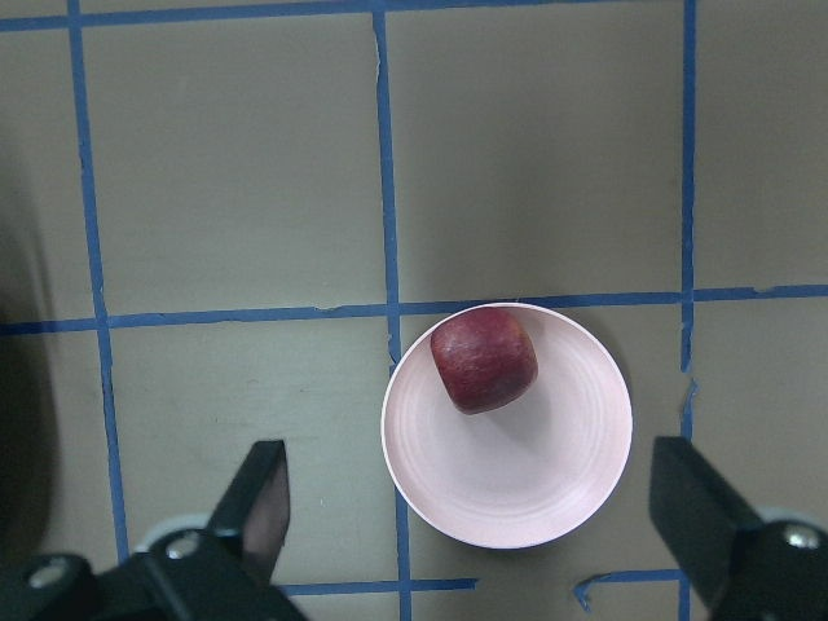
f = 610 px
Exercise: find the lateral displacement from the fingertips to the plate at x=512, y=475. My estimate is 5.5 centimeters right.
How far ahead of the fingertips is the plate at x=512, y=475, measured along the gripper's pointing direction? Roughly 31.8 centimeters.
